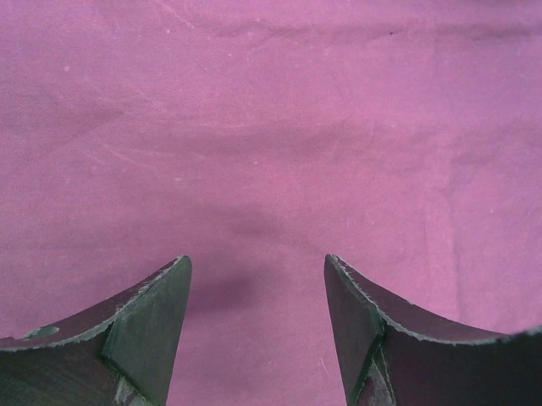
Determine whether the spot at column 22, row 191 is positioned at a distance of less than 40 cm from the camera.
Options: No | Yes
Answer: Yes
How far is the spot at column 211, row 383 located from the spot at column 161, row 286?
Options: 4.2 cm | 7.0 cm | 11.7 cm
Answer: 11.7 cm
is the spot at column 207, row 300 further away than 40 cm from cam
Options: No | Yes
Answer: No
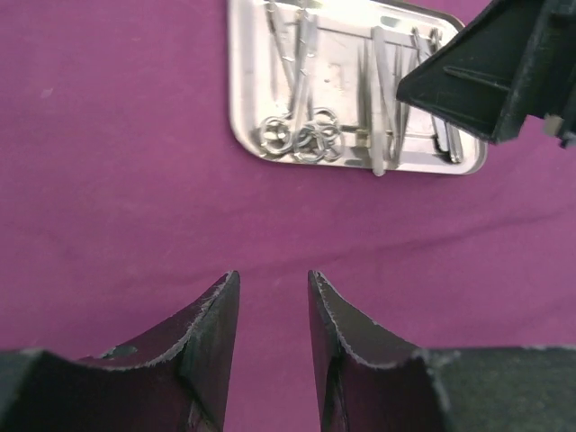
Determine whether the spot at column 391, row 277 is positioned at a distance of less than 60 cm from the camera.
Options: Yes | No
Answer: Yes
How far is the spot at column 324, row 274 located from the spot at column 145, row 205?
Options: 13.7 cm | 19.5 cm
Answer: 13.7 cm
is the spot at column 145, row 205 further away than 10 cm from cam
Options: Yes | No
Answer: Yes
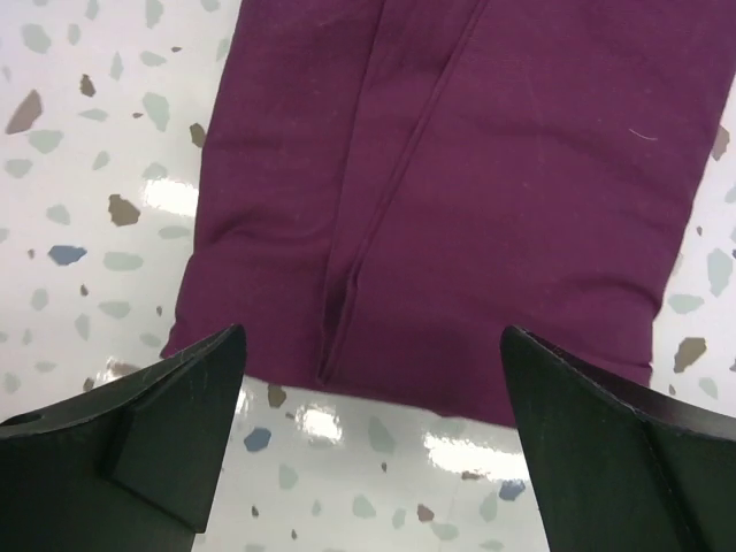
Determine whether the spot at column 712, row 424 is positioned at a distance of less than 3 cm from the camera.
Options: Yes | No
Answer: No
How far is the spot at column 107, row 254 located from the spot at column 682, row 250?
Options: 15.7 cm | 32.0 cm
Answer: 32.0 cm
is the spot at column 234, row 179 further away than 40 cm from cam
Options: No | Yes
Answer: No
